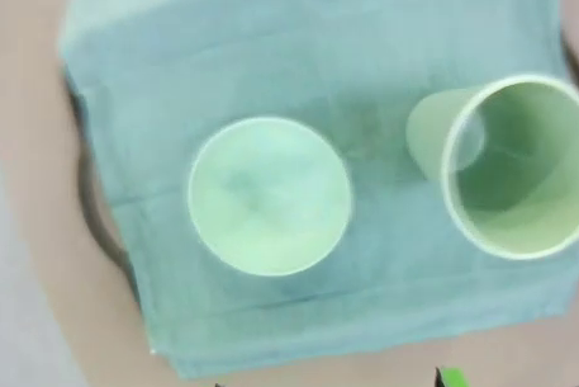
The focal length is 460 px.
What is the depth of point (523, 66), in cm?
31.2
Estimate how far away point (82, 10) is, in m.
0.31
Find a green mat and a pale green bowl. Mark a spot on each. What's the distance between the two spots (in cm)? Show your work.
Green mat: pixel (314, 31), depth ≈ 32.2 cm
Pale green bowl: pixel (270, 197), depth ≈ 34.5 cm
Offset across the image ≈ 12.8 cm
Depth offset = 34.5 − 32.2 = 2.3 cm
Total distance = √(offset across the image² + depth offset²) = √(12.8² + 2.3²) = 13.0 cm
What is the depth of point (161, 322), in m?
0.39
